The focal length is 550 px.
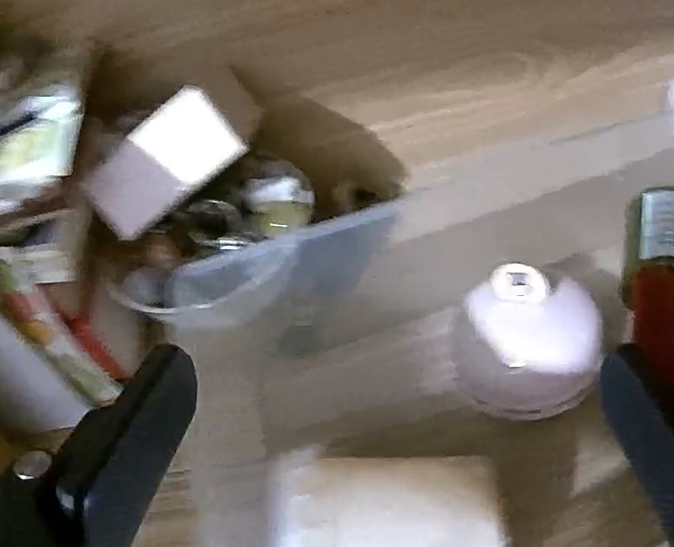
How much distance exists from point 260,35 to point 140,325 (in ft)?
0.536

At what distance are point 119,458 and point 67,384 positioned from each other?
0.184 m

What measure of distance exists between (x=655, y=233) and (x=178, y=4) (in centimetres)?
24.9

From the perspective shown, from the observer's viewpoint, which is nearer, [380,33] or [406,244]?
[406,244]

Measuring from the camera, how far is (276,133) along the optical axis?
0.981ft

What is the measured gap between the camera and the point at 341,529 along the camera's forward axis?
14.6 centimetres

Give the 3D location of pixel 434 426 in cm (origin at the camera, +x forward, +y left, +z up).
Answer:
(23.0, -4.1, -6.7)

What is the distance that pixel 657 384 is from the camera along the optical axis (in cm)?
9.0

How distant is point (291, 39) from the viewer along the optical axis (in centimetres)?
26.3

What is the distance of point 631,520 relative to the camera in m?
0.181

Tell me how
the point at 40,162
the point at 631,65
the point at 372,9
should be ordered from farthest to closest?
the point at 631,65
the point at 372,9
the point at 40,162

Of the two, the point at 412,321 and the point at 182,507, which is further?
the point at 412,321

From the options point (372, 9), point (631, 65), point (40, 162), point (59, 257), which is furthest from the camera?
point (631, 65)

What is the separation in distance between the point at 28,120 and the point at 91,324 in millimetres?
93

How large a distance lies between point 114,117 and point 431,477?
0.778 ft

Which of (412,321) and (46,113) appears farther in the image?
(412,321)

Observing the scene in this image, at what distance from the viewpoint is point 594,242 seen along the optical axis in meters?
0.268

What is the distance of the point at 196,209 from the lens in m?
0.244

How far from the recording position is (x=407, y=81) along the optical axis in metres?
0.290

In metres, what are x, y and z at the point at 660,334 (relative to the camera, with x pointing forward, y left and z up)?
(0.185, -0.122, -0.027)

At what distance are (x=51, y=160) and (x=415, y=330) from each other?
0.178 meters

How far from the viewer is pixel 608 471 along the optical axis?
197 millimetres

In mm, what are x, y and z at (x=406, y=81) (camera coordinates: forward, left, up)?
(290, -37, 106)
